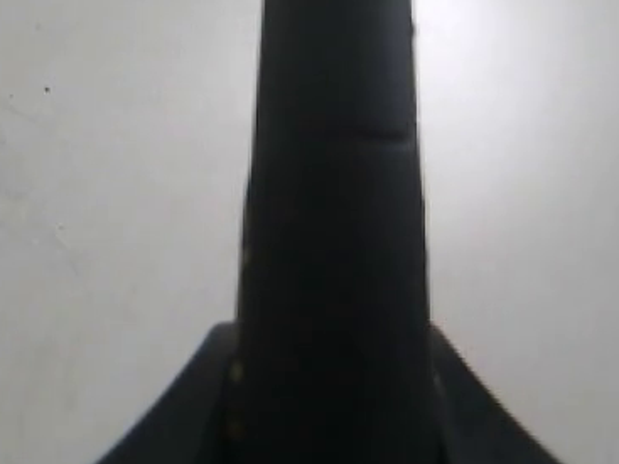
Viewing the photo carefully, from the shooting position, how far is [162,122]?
1.046 ft

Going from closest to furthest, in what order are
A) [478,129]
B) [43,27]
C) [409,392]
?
[409,392] < [43,27] < [478,129]

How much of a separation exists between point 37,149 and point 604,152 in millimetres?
292

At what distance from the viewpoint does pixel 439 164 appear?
0.377 meters

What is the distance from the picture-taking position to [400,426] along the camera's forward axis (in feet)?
0.265

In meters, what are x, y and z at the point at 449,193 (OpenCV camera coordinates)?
(0.063, -0.017, 0.372)

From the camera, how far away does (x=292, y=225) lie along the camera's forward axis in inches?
3.30

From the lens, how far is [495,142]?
15.85 inches

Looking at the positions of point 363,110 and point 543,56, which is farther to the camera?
point 543,56

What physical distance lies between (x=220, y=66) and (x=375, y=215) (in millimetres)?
273

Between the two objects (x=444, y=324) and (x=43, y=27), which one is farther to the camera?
(x=444, y=324)

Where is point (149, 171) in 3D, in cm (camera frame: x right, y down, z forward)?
(-5.9, -2.3, 30.7)

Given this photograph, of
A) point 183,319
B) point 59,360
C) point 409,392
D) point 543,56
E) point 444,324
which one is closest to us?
point 409,392

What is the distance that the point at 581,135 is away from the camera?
436 mm

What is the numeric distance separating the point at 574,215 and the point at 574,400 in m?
0.097

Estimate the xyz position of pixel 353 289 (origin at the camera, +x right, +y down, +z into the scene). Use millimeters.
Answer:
(4, 6, 81)

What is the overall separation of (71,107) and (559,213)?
0.759 ft

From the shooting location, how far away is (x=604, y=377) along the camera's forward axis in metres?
0.363

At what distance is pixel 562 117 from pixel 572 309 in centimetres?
11.6

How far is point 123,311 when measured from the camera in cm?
27.8

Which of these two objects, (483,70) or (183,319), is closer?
(183,319)

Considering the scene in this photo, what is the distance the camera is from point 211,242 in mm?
305

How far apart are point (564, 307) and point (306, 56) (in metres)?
0.308
